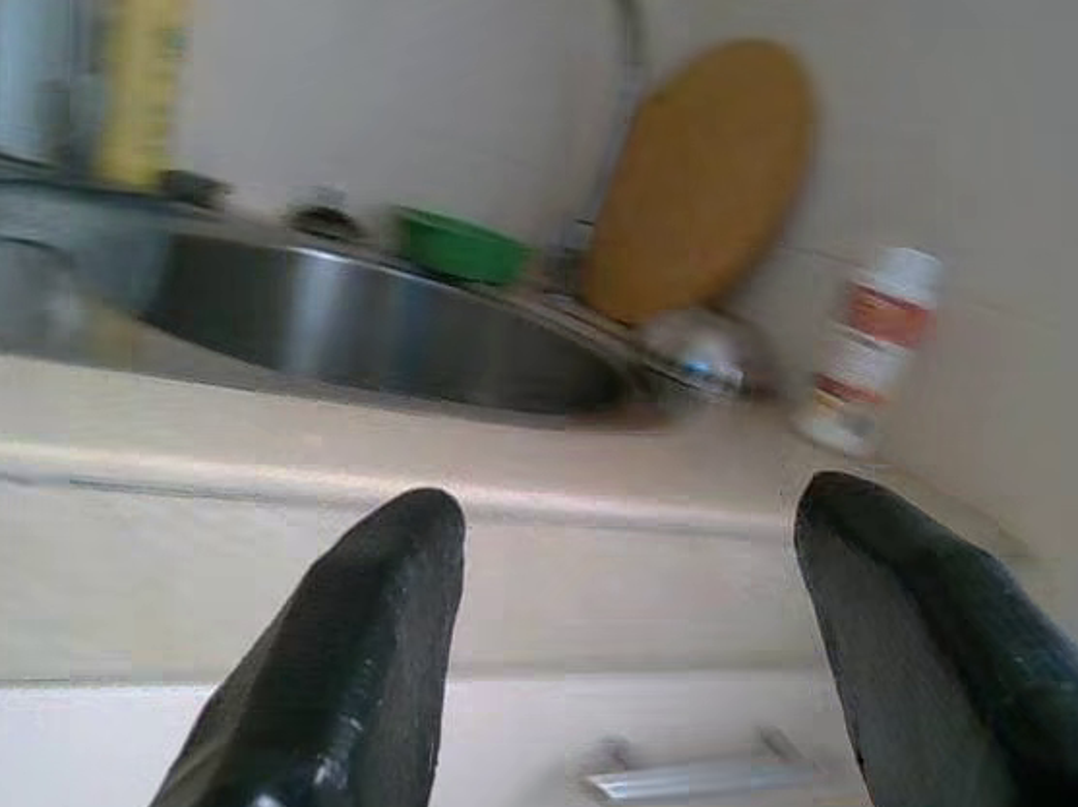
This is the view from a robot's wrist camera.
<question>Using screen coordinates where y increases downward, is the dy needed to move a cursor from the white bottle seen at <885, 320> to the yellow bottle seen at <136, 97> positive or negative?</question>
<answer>Negative.</answer>
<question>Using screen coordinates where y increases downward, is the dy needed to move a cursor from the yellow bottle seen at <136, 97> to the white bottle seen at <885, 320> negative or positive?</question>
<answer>Positive.</answer>
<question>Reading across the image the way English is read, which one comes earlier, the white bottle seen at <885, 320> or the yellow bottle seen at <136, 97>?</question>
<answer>The yellow bottle.</answer>
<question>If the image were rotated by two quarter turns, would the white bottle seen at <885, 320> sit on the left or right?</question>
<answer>Left.</answer>
